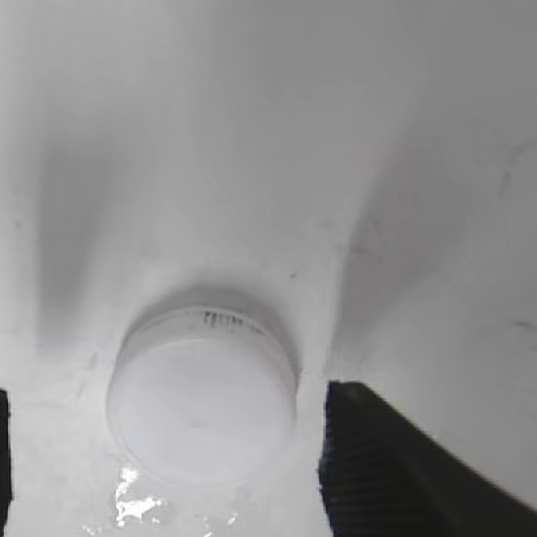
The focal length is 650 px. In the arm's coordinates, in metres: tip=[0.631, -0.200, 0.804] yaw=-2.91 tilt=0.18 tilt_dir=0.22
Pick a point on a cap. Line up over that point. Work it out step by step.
Cap: at (201, 393)
Where the gripper would land: (177, 401)
Gap right in the image ~ 0.005 m
Gap up in the image ~ 0.002 m
Image right, in the arm's axes = (cos(yaw), sin(yaw)) = (cos(-2.91), sin(-2.91)) = (-0.973, -0.230)
Image up, in the arm's axes = (-sin(yaw), cos(yaw)) = (0.230, -0.973)
Move = gap right * image right + gap up * image up = 0.005 * (-0.973, -0.230) + 0.002 * (0.230, -0.973) = (-0.004, -0.003) m
New position = tip + move = (0.631, -0.200) + (-0.004, -0.003) = (0.627, -0.203) m
Distance to move = sqrt((-0.004)**2 + (-0.003)**2) = 0.005 m
Lined up before moving (within 0.02 m)? 0.005 < 0.02, so yes
